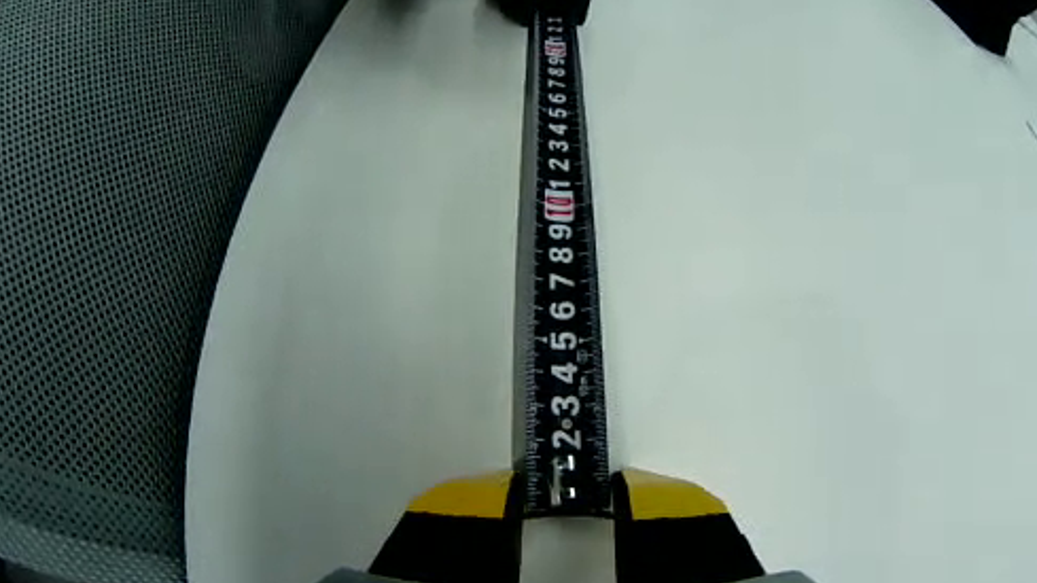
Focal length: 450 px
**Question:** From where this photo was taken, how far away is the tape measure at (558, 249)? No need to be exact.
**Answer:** ~15 centimetres.

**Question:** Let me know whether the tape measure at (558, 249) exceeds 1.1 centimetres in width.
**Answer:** Yes.

